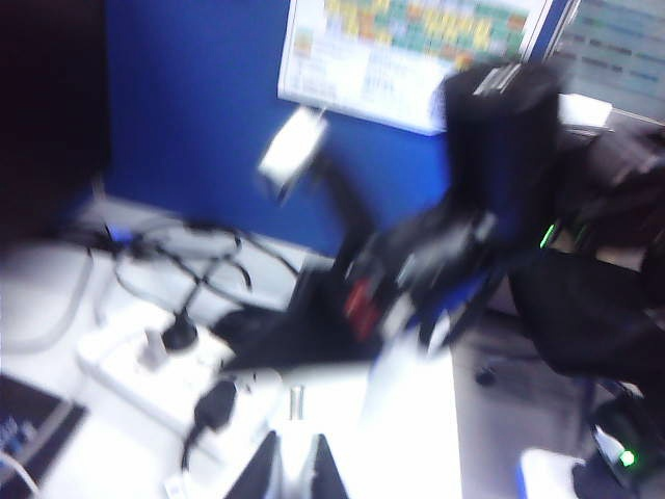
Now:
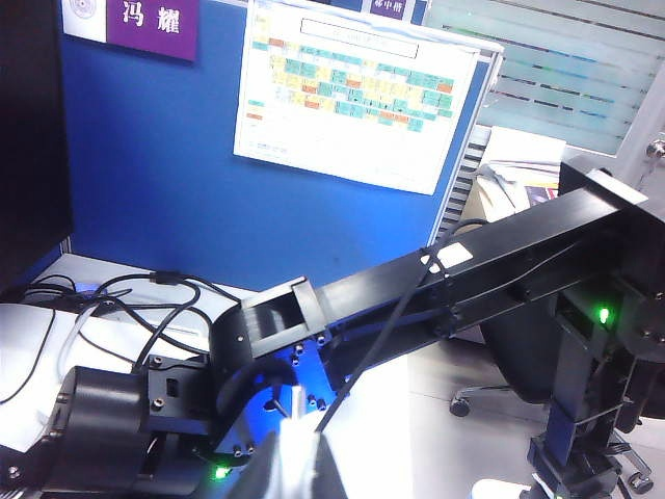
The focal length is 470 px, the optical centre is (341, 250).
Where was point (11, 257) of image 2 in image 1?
[48, 187]
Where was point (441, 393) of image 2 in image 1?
[467, 362]
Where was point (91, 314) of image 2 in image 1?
[128, 262]
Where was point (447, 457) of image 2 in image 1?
[474, 427]
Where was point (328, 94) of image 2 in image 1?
[386, 23]
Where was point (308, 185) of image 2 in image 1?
[356, 130]
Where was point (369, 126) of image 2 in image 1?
[428, 62]
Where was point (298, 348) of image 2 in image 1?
moved
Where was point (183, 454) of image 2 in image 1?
moved
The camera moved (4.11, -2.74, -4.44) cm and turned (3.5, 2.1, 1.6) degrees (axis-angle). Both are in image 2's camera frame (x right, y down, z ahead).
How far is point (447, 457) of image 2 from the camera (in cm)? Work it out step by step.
Match in image 1: (474, 427)
Lens distortion: small
Without the rotation = (474, 427) rotated by (-3.5, -2.1, -1.6) degrees = (464, 455)
Parallax in x = 464 - 447 = 17 px
Pixels from centre = 464 - 341 = 123 px
Depth = (focal length * move right - pixels from centre * move ahead) / parallax = (470 * 4.11 - 123 * (-4.44)) / 17 = (1931.7 - (-546.12)) / 17 = 2477.82 / 17 = 145.8 cm
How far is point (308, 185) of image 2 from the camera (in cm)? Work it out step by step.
Match in image 1: (356, 130)
Lens distortion: small
Without the rotation = (356, 130) rotated by (-3.5, -2.1, -1.6) degrees = (336, 160)
Parallax in x = 336 - 308 = 28 px
Pixels from centre = 336 - 341 = -5 px
Depth = (focal length * move right - pixels from centre * move ahead) / parallax = (470 * 4.11 - (-5) * (-4.44)) / 28 = (1931.7 - 22.2) / 28 = 1909.5 / 28 = 68.2 cm
